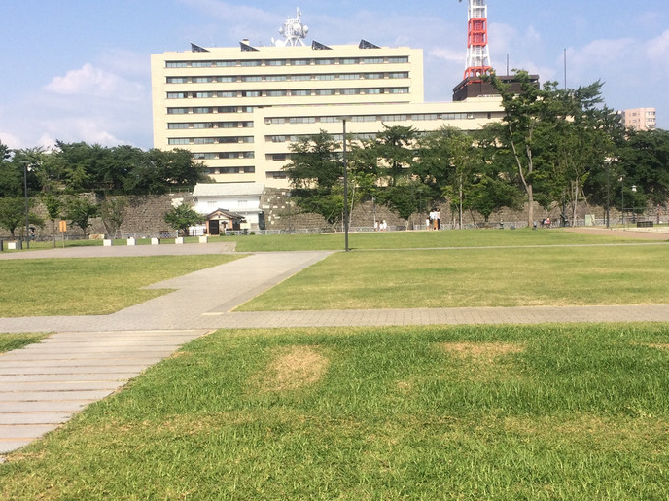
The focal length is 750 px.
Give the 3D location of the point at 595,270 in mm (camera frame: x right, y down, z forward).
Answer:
(7249, 572, 20733)

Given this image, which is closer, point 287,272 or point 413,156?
point 287,272

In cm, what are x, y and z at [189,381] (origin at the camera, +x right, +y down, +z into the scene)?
(-161, 145, 824)

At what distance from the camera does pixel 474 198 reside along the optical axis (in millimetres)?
70042

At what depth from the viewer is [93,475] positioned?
551 centimetres

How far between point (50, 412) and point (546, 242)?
35078 mm

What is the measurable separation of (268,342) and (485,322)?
11.3 feet

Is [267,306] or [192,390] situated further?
[267,306]

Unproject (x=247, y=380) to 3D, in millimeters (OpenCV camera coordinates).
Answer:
(-962, 1442, 8230)

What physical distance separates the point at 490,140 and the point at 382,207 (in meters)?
12.9

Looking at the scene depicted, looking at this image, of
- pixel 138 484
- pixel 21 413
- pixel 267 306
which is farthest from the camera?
pixel 267 306

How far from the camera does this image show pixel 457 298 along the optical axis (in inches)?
586

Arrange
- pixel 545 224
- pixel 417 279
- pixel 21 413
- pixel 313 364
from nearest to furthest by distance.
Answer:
pixel 21 413 < pixel 313 364 < pixel 417 279 < pixel 545 224

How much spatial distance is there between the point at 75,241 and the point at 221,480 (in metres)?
63.0

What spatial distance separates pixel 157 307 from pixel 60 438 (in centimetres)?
822

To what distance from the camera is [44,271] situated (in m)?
25.8

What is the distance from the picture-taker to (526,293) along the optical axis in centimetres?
1538

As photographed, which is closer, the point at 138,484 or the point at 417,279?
the point at 138,484

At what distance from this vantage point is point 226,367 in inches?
348

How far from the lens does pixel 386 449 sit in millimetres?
5842

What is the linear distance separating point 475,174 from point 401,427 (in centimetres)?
6606

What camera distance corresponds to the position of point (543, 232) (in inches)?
2074

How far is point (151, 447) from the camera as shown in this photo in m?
6.09
